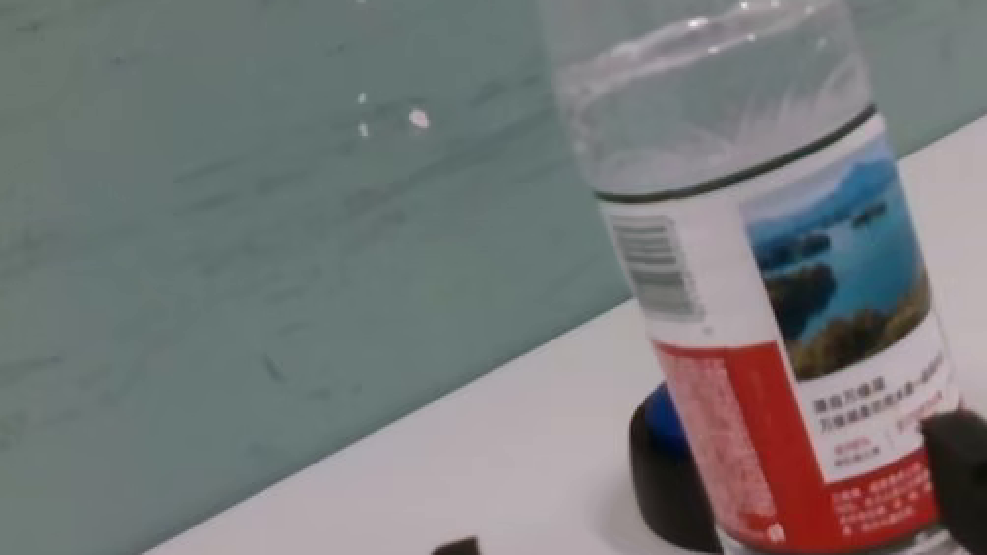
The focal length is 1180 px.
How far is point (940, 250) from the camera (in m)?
0.501
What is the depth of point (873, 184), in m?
0.242
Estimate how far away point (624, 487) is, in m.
0.409
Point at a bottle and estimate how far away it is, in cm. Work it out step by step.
Location: (724, 124)
Edge pixels: (614, 241), (891, 152)
Span in the image = √((891 - 614)² + (241 - 152)²) = 291 px
Real span ≈ 5.9 cm
Depth = focal length · real span / span in the image = 1180 · 5.9 / 291 = 23.9 cm
